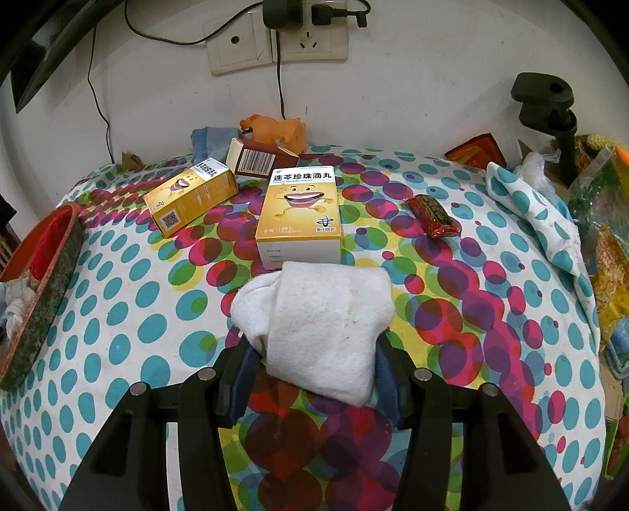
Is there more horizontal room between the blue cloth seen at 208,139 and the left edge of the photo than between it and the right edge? no
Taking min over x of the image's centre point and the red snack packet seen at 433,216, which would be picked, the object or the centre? the centre
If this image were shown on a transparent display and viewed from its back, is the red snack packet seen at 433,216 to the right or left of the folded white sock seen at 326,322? left
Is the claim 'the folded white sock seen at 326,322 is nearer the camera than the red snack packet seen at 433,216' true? yes
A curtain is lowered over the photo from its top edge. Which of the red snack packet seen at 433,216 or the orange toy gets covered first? the orange toy
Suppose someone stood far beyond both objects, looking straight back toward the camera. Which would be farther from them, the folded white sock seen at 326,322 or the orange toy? the folded white sock
